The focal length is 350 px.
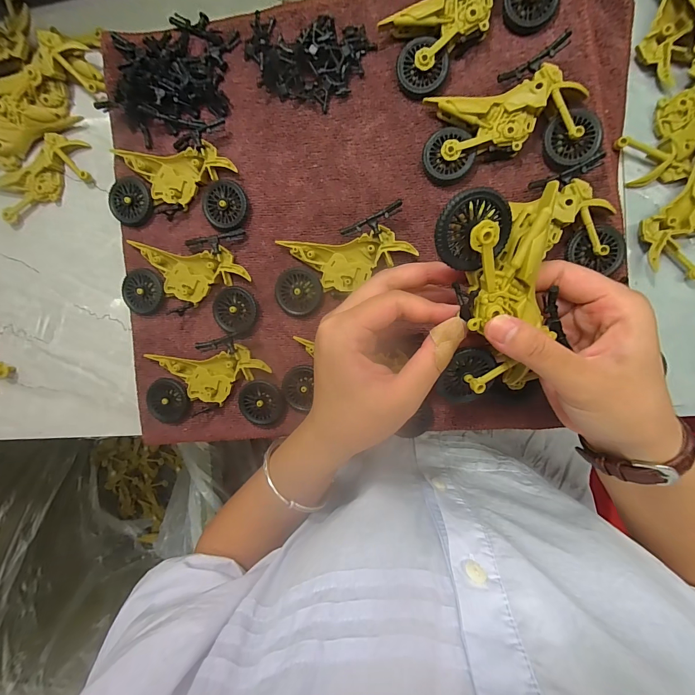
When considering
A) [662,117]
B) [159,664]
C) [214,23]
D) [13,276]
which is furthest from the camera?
[13,276]

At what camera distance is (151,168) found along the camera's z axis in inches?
11.20

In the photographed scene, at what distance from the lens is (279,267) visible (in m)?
0.284

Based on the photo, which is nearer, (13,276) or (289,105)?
(289,105)

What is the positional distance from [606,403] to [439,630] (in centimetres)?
13.3

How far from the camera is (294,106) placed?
0.272m

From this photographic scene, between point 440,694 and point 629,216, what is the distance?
1.023 feet

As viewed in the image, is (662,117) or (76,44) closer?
(662,117)

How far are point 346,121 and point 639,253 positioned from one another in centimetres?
24.1

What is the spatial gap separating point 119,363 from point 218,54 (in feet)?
0.872

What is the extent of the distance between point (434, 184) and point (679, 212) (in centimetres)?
17.1

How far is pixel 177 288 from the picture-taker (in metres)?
0.289

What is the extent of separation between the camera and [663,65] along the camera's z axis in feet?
0.783

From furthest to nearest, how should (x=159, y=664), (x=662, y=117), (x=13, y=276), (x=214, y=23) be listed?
1. (x=13, y=276)
2. (x=214, y=23)
3. (x=662, y=117)
4. (x=159, y=664)

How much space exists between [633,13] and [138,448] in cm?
94.1

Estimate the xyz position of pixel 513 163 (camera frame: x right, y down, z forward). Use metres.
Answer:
(0.123, -0.136, 0.258)

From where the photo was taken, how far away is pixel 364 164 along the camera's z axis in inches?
10.66

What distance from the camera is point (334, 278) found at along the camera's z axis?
27.5 cm

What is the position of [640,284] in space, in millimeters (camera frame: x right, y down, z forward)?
(217, -47, 259)

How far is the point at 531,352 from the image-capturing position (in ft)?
0.569

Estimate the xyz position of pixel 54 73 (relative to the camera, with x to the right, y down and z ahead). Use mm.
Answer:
(-238, -223, 284)

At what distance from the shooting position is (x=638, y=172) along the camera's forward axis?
25.4 centimetres

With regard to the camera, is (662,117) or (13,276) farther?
(13,276)
